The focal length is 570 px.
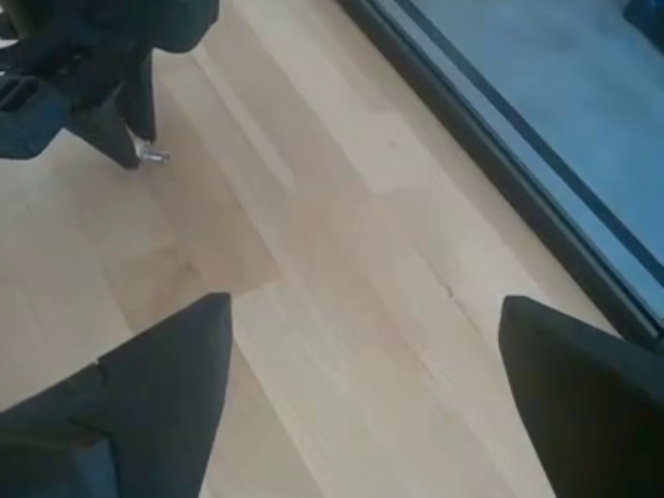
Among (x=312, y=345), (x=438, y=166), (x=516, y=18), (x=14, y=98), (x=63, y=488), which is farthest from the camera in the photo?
(x=516, y=18)

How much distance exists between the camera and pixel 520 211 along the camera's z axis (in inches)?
16.85

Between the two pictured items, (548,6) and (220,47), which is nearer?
(220,47)

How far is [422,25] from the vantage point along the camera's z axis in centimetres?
204.2

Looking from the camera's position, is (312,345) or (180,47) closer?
(180,47)

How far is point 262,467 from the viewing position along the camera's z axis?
0.920ft

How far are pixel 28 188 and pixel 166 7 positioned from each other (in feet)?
0.484

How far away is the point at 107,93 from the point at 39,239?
0.090 meters

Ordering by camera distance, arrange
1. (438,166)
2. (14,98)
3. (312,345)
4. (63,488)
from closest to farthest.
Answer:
(63,488), (14,98), (312,345), (438,166)

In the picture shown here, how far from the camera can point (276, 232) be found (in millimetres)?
359

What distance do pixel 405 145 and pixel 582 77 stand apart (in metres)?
2.011

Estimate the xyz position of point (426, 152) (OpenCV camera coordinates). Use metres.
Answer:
(0.071, -0.074, 0.437)

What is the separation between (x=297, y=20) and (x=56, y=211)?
26.8cm

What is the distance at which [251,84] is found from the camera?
42.4 centimetres

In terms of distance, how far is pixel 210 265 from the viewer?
1.094 ft

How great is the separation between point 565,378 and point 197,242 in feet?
0.916

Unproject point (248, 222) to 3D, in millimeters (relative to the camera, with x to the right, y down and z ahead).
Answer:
(-52, -17, 357)

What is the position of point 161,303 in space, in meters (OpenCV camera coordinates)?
(-0.093, 0.030, 0.312)

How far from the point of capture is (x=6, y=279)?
29.5cm

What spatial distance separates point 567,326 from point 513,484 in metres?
0.255

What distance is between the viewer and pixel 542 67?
210.7 centimetres

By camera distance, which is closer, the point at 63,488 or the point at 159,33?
the point at 63,488

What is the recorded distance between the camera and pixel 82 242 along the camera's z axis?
0.318m
